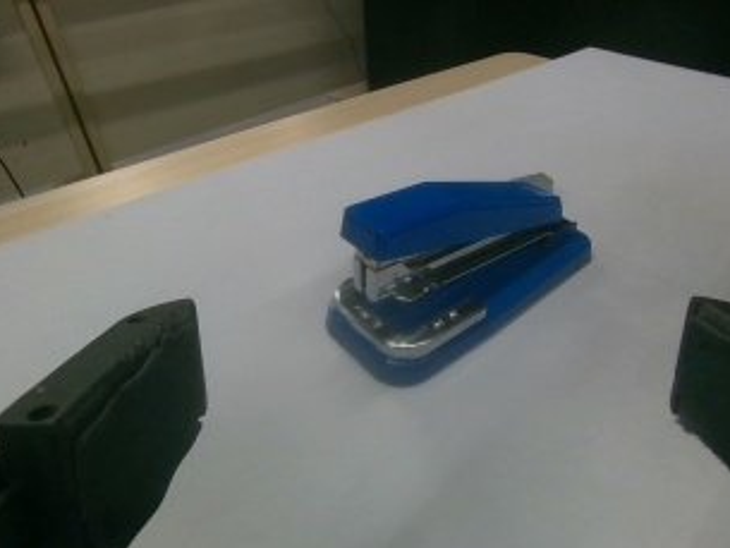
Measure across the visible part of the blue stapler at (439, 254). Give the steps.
Real size ≈ 6.9 cm
Opposite edges: (397, 192), (490, 331)
Size in the image = sqrt((490 - 397)^2 + (331 - 192)^2) = 167 px
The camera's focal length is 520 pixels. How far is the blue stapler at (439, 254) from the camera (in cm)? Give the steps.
Distance = focal length * real size / size in the image = 520 * 6.9 / 167 = 21.5 cm
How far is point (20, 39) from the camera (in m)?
1.105
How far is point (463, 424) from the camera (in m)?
0.187
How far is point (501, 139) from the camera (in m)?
0.376
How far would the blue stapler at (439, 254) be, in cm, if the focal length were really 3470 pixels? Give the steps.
Distance = focal length * real size / size in the image = 3470 * 6.9 / 167 = 143.4 cm
